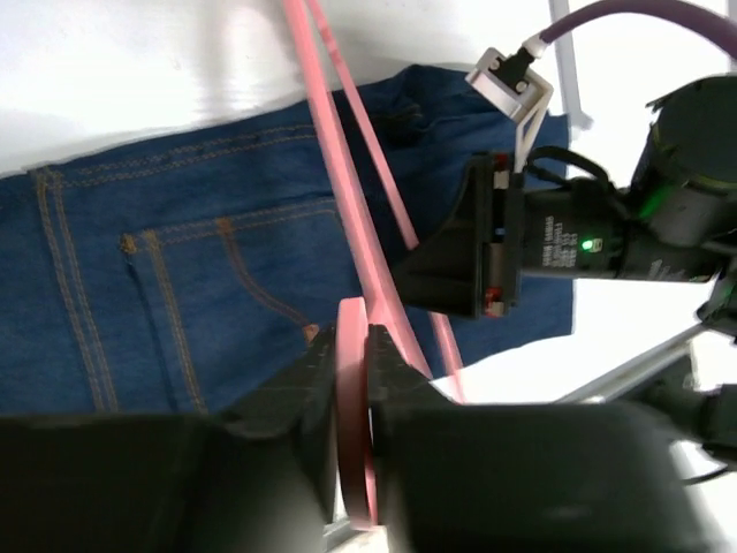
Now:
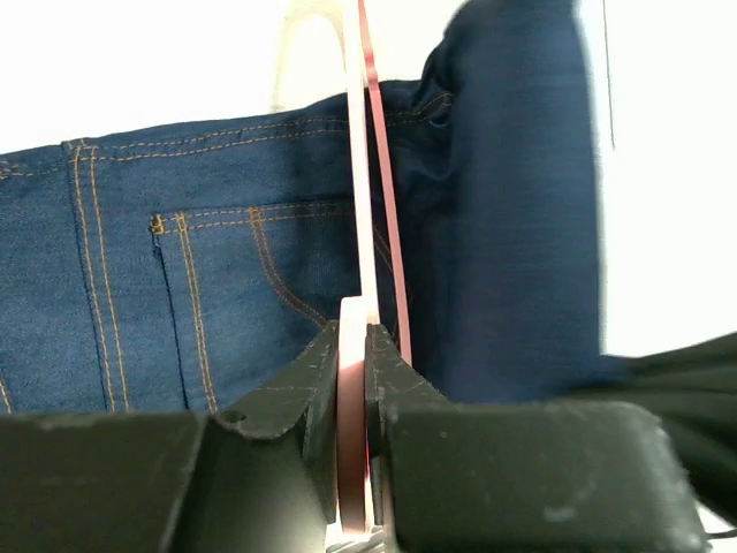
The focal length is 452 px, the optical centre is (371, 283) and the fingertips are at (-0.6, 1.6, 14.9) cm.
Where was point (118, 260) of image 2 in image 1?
[92, 282]
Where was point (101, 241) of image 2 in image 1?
[76, 265]
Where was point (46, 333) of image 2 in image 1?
[32, 357]
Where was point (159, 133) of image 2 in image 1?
[122, 154]
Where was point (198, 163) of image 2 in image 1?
[164, 180]
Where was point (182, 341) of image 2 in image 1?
[165, 351]
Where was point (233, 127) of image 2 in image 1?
[193, 142]
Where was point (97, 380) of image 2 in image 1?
[85, 396]
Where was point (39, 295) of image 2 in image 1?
[20, 322]
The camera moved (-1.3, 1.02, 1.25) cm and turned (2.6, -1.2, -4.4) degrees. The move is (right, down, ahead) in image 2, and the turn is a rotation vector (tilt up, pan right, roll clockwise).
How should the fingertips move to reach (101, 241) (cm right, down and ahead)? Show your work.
In image 1: (76, 265)
Lens distortion: small
Corrected for the turn = (76, 265) rotated by (-2.6, 1.2, 4.4) degrees = (91, 264)
Disparity in y = 264 - 241 = 23 px
Pixels from centre = 264 - 283 = -19 px
Depth = (focal length * move down - pixels from centre * move ahead) / disparity = (452 * 1.02 - (-19) * 1.25) / 23 = (461.04 - (-23.75)) / 23 = 484.79 / 23 = 21.1 cm
Right of the camera = (x - centre x) * depth / focal length = (101 - 371) * 21.1 / 452 = -12.6 cm
Down from the camera = (y - centre y) * depth / focal length = (241 - 283) * 21.1 / 452 = -2.0 cm
Offset = (right, down, depth) - fingertips = (-12.6, -2.0, 21.1) - (-0.6, 1.6, 14.9) = (-12.0, -3.6, 6.2) cm
Between the fingers? no
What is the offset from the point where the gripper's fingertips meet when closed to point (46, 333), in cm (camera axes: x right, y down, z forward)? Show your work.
In image 1: (32, 357)
Lens distortion: small
Corrected for the turn = (32, 357) rotated by (-2.6, 1.2, 4.4) degrees = (39, 351)
Disparity in y = 351 - 333 = 18 px
Pixels from centre = 351 - 283 = 68 px
Depth = (focal length * move down - pixels from centre * move ahead) / disparity = (452 * 1.02 - 68 * 1.25) / 18 = (461.04 - 85) / 18 = 376.04 / 18 = 20.9 cm
Right of the camera ≈ -15.2 cm
Down from the camera ≈ 2.4 cm
Offset = (right, down, depth) - fingertips = (-15.2, 2.4, 20.9) - (-0.6, 1.6, 14.9) = (-14.6, 0.8, 6.0) cm
Between the fingers? no
